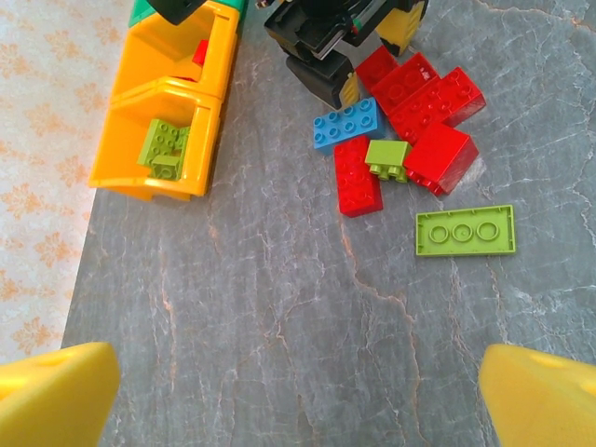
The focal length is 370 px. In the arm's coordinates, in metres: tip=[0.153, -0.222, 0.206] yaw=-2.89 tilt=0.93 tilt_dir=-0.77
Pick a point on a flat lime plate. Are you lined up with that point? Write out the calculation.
Flat lime plate: pixel (466, 229)
Where the gripper would land if it went straight down: (470, 344)
Offset right in the image: about 0.010 m
Offset up in the image: about 0.078 m
Image right, in the arm's axes = (cos(yaw), sin(yaw)) = (cos(-2.89), sin(-2.89)) = (-0.969, -0.249)
Image up, in the arm's axes = (-sin(yaw), cos(yaw)) = (0.249, -0.969)
Move = offset right * image right + offset up * image up = 0.010 * (-0.969, -0.249) + 0.078 * (0.249, -0.969) = (0.010, -0.078) m
Target = tip + move = (0.153, -0.222) + (0.010, -0.078) = (0.163, -0.300) m
Length of the move = sqrt(0.010^2 + (-0.078)^2) = 0.079 m
Lined up (within 0.02 m)? 0.079 >= 0.02, so no
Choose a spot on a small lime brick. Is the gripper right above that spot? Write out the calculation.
Small lime brick: pixel (386, 157)
Where the gripper would land if it went straight down: (470, 344)
Offset right in the image: about -0.034 m
Offset up in the image: about 0.138 m
Image right, in the arm's axes = (cos(yaw), sin(yaw)) = (cos(-2.89), sin(-2.89)) = (-0.969, -0.249)
Image up, in the arm's axes = (-sin(yaw), cos(yaw)) = (0.249, -0.969)
Move = offset right * image right + offset up * image up = -0.034 * (-0.969, -0.249) + 0.138 * (0.249, -0.969) = (0.067, -0.125) m
Target = tip + move = (0.153, -0.222) + (0.067, -0.125) = (0.220, -0.347) m
Length of the move = sqrt(0.067^2 + (-0.125)^2) = 0.142 m
Lined up (within 0.02 m)? 0.142 >= 0.02, so no
